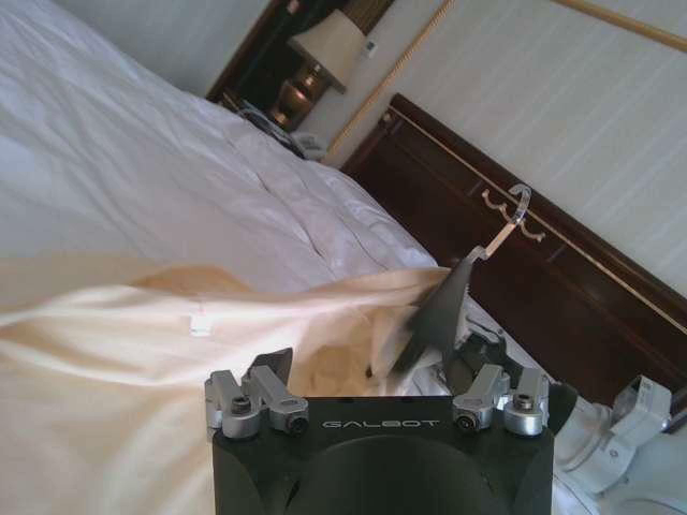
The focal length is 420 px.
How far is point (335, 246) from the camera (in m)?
1.095
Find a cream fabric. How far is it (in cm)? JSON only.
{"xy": [75, 396], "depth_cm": 31.0}
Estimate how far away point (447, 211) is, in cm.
207.4
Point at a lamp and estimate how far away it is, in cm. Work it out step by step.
Position in the image: (330, 47)
Opposite edges: (280, 91), (362, 33)
Size in pixels = sqrt((362 - 280)^2 + (91 - 33)^2) = 100 px
Real size ≈ 58.4 cm
Distance = focal length * real size / size in pixels = 420 * 58.4 / 100 = 245.3 cm
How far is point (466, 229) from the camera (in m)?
1.998
